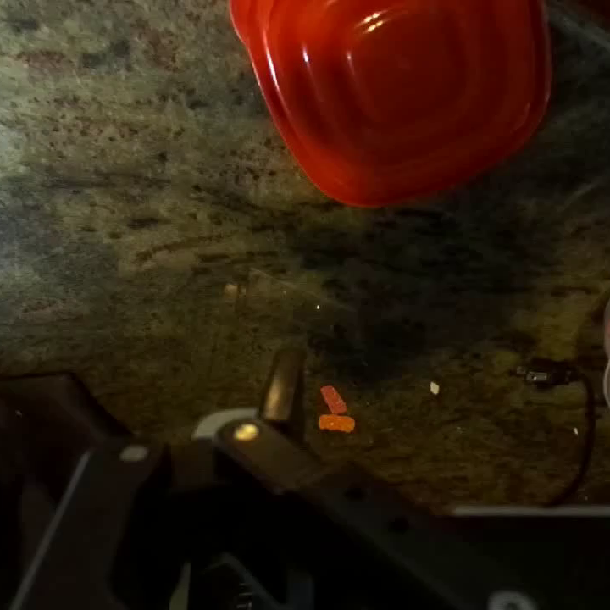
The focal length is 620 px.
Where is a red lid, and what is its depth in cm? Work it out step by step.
Location: (398, 92)
Endpoints: (266, 103), (547, 103)
Apparent span = 547 - 266 = 281 px
True span ≈ 16.3 cm
Depth = focal length · true span / apparent span = 620 · 16.3 / 281 = 36.0 cm
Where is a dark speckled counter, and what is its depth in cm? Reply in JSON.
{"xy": [102, 221], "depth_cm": 39.4}
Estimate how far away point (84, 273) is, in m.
0.415
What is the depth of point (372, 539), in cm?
8.2
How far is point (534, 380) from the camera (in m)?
0.499
